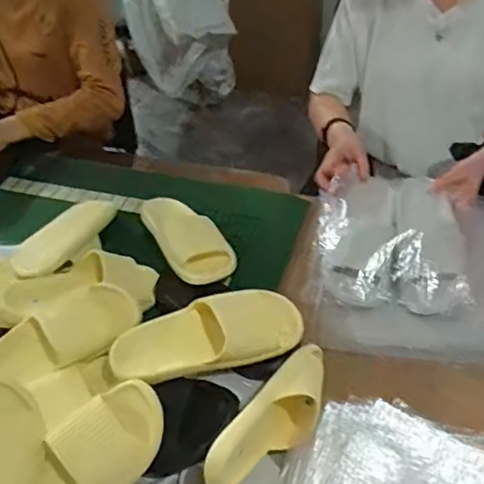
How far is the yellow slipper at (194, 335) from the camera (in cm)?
72.2
